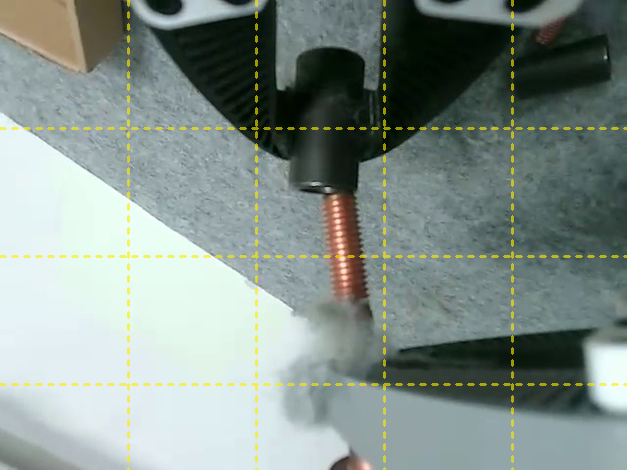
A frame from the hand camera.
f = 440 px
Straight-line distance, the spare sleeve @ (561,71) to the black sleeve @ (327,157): 5.0 in.
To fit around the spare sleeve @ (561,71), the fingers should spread 0.8 in.
